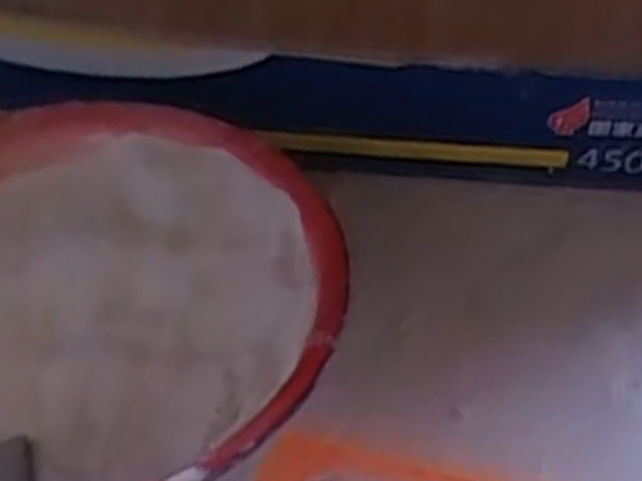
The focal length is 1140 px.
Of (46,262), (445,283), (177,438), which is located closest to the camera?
(177,438)

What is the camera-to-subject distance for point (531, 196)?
1.495ft

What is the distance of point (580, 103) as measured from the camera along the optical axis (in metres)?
0.416

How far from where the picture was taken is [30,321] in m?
0.375

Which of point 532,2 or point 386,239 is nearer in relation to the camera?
point 532,2

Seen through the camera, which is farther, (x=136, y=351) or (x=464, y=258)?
(x=464, y=258)

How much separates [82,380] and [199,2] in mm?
133

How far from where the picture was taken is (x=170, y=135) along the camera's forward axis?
41.5cm

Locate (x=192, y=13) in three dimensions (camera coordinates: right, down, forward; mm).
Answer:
(-44, -79, 402)

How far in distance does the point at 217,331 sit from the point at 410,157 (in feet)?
0.408

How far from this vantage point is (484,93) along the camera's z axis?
1.374 ft

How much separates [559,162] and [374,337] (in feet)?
0.344

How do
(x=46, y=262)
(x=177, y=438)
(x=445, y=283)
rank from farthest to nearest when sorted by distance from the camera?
(x=445, y=283) > (x=46, y=262) > (x=177, y=438)

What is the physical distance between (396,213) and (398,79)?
0.190 ft

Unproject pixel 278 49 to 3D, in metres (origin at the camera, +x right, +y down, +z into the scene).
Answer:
(-0.015, -0.069, 0.412)

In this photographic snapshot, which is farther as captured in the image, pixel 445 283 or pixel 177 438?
pixel 445 283

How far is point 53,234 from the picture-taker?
396 mm

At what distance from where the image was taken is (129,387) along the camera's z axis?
0.362 meters

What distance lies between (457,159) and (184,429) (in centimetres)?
16.3

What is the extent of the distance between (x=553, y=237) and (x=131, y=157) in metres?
0.164

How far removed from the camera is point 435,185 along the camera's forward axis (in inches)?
17.97

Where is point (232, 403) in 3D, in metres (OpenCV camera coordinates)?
(-0.026, 0.049, 0.349)

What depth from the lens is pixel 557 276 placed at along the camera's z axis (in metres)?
0.430
